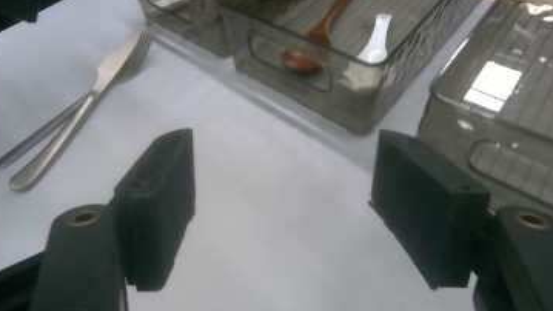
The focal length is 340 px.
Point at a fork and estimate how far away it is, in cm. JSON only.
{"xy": [128, 56], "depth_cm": 36.2}
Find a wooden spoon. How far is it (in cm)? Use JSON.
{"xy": [293, 62], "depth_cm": 30.6}
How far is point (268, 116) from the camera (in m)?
0.296
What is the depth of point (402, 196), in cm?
8.5
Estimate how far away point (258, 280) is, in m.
0.213
